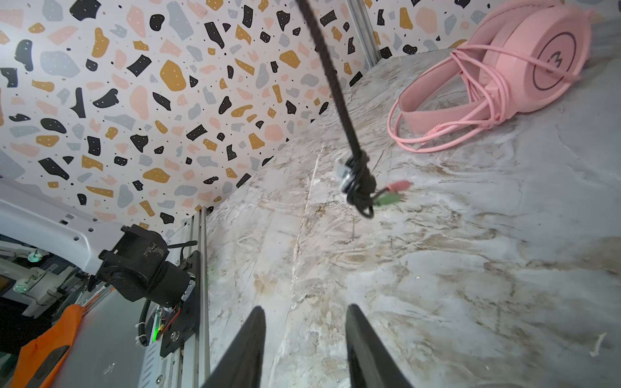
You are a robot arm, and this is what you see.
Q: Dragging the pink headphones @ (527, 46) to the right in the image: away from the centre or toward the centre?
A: away from the centre
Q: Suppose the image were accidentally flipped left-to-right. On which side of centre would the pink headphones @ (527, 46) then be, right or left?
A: left
